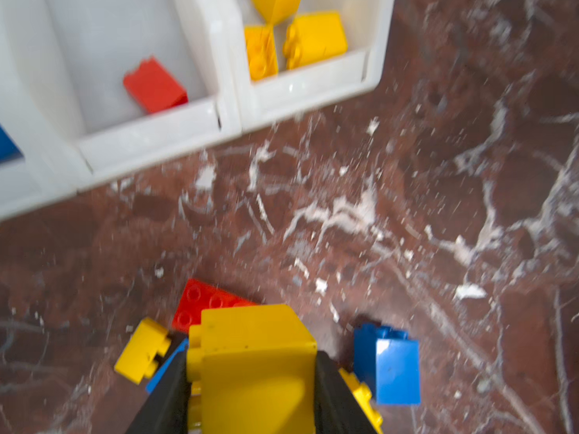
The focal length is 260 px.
[request] Is the yellow brick at <135, 365> narrow enough to fit between the fingers when they open to 2 in?
[reply] yes
[request] quick one: in the image, would the red lego at <154, 88> go down or up to get to the yellow brick at <135, 365>?
[reply] down
